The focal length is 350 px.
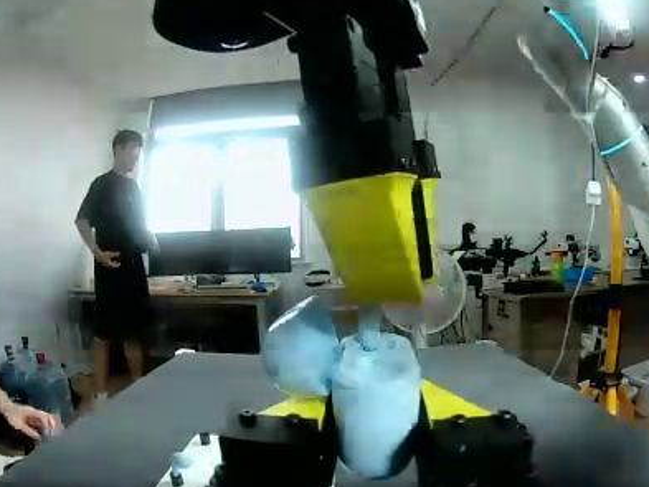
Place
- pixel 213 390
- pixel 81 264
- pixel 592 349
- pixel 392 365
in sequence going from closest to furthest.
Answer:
pixel 392 365, pixel 213 390, pixel 592 349, pixel 81 264

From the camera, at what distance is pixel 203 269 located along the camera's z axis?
250.3cm

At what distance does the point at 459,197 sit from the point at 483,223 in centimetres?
28.9

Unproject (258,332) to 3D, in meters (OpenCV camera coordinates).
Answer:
(-0.427, 0.558, 2.128)

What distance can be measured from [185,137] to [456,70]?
251.3 cm

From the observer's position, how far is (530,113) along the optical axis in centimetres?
257.6

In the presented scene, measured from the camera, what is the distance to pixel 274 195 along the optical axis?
114.54 inches

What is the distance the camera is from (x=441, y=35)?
7.041 feet

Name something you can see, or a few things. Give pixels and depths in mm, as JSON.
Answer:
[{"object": "case", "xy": [377, 401], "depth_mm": 88}]

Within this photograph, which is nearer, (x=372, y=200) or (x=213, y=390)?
(x=372, y=200)

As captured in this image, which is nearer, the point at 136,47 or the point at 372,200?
the point at 372,200

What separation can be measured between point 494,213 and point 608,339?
80.19 inches

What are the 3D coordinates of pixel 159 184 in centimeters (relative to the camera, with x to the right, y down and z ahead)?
(-158.2, -56.0, 301.0)

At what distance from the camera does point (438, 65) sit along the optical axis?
2.535 metres

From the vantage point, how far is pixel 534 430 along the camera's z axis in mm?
289

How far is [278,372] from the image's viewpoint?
96 millimetres

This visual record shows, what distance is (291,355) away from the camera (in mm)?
96

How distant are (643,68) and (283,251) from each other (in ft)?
11.578
